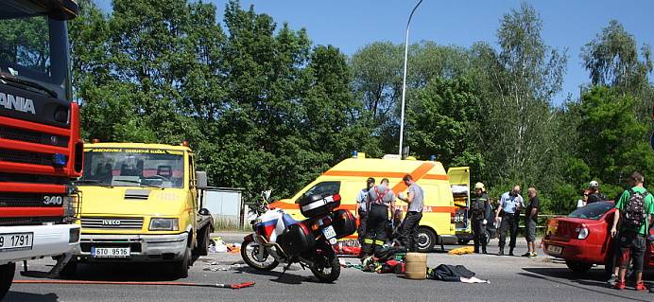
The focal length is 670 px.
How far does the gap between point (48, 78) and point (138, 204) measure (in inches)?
141

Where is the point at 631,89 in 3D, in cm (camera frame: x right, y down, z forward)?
(2249, -453, 4933)

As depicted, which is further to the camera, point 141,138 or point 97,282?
point 141,138

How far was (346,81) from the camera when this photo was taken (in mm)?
45698

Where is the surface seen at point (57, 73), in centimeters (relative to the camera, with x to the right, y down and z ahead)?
(-264, -76, 659)

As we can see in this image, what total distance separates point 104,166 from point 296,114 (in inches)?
1188

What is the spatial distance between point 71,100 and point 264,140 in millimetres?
34247

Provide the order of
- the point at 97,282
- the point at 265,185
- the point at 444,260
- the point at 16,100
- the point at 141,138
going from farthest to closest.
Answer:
the point at 265,185 → the point at 141,138 → the point at 444,260 → the point at 97,282 → the point at 16,100

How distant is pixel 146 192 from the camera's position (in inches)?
398

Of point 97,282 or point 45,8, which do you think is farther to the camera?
point 97,282

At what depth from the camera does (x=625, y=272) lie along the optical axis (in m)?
10.7

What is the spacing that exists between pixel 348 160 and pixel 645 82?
39.9 metres

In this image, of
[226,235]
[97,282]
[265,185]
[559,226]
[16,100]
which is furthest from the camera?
[265,185]

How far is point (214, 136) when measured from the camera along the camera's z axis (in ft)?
130

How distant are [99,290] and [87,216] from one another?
1.12m

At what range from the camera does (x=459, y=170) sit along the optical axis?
20.8 metres

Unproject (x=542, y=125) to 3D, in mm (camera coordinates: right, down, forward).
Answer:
(12749, -1507, 39523)

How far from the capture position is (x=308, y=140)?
4197cm

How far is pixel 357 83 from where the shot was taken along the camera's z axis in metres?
59.8

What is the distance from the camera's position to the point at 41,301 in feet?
26.2

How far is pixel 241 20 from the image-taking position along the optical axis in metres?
41.1

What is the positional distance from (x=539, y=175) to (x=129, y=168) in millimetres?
32995
